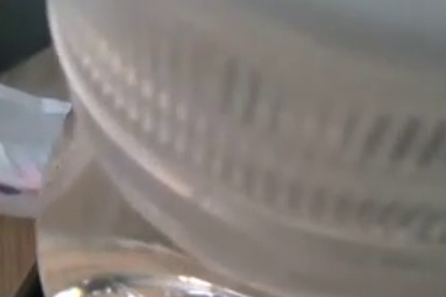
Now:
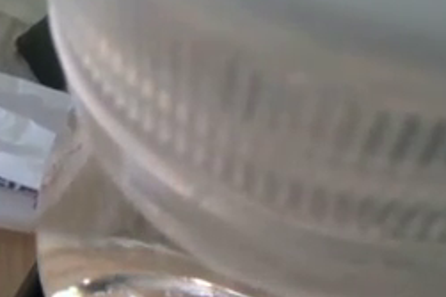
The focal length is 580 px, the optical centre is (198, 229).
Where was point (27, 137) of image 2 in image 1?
out of view
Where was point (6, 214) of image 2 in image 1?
out of view
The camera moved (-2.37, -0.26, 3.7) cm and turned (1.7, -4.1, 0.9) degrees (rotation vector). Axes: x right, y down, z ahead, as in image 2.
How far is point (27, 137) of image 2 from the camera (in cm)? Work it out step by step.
Same point in image 1: out of view, so can't triangulate
Depth: about 21.4 cm
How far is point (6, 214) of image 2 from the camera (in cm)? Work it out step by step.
Same point in image 1: out of view, so can't triangulate
Depth: about 23.6 cm
